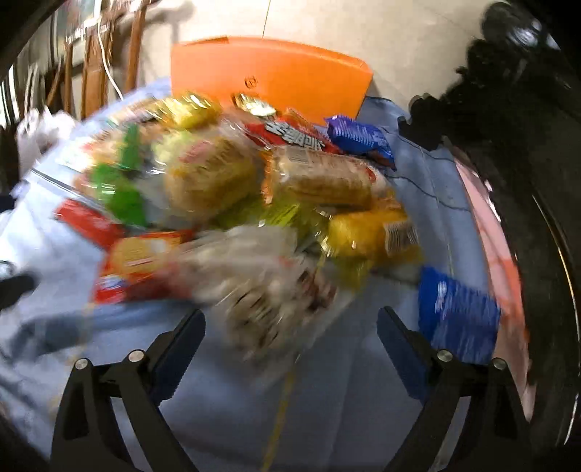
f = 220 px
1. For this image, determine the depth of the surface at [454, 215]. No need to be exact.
278mm
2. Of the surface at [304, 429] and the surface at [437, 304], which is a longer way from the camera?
the surface at [437, 304]
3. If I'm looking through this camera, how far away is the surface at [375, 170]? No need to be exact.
216mm
